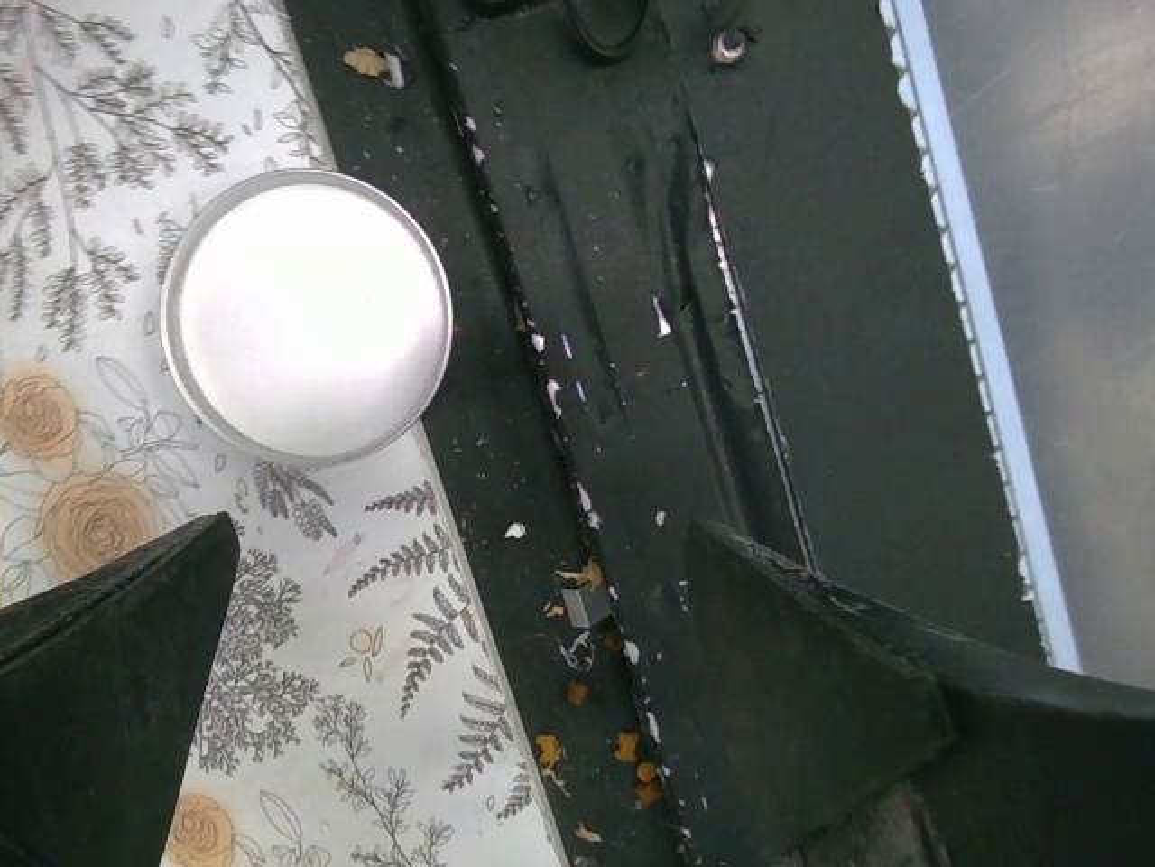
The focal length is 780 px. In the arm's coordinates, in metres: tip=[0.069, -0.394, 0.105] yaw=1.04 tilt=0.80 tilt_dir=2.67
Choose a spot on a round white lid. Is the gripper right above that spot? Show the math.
Round white lid: pixel (307, 316)
Where the gripper would land: (478, 475)
Gap right in the picture ~ -0.051 m
Gap up in the picture ~ 0.049 m
Picture right, in the arm's axes = (cos(yaw), sin(yaw)) = (cos(1.04), sin(1.04)) = (0.506, 0.862)
Picture up, in the arm's axes = (-sin(yaw), cos(yaw)) = (-0.862, 0.506)
Move = gap right * picture right + gap up * picture up = -0.051 * (0.506, 0.862) + 0.049 * (-0.862, 0.506) = (-0.068, -0.019) m
Goal = tip + move = (0.069, -0.394) + (-0.068, -0.019) = (0.001, -0.413) m
Distance to move = sqrt((-0.068)**2 + (-0.019)**2) = 0.071 m
Lined up (within 0.02 m)? 0.071 >= 0.02, so no
